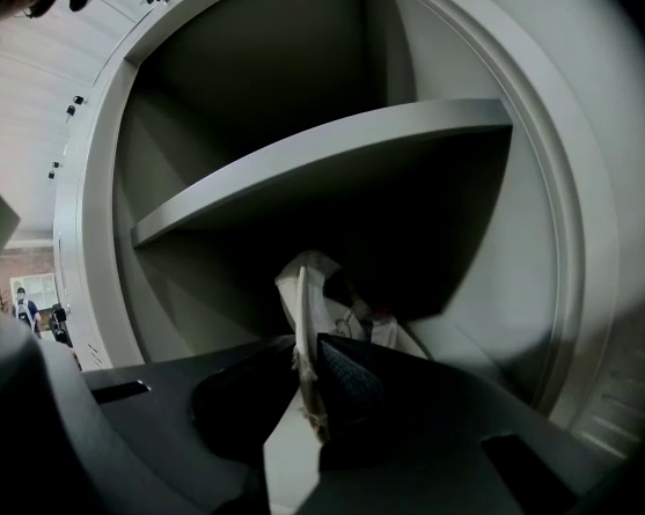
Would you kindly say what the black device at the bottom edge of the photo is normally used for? It is normally used for gripping and holding objects.
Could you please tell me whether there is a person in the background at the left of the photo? Yes, there is a person in the background at the left.
What's the length of the vector from the shelf at (x=317, y=161) to the spot at (x=363, y=116)? ~3.4 cm
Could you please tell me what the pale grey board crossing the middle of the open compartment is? A shelf
Give me the depth of the shelf at (x=317, y=161). ~8.2 cm
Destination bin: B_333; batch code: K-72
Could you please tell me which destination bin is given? B_333
